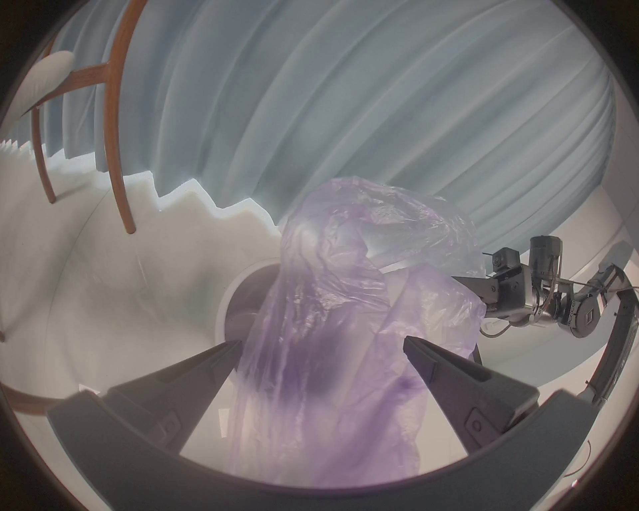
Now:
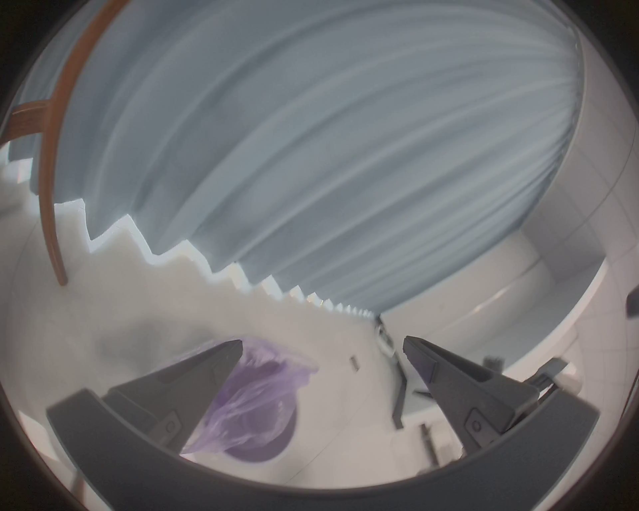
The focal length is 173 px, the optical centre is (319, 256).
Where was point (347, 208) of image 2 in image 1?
[403, 137]
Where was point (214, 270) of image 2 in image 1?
[276, 223]
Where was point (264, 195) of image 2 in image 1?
[313, 133]
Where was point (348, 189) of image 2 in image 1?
[400, 116]
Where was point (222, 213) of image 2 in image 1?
[277, 162]
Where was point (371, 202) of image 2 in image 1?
[427, 125]
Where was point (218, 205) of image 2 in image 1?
[272, 154]
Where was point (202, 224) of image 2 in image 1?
[260, 178]
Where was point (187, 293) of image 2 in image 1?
[250, 243]
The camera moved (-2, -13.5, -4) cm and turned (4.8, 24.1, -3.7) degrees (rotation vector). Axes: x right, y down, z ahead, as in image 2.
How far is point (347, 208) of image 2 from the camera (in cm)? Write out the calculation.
Match in image 1: (403, 137)
Lens distortion: too large to triangulate
Estimated depth ~ 51.9 cm
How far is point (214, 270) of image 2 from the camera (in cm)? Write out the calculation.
Match in image 1: (276, 223)
Lens distortion: too large to triangulate
Estimated depth ~ 52.9 cm
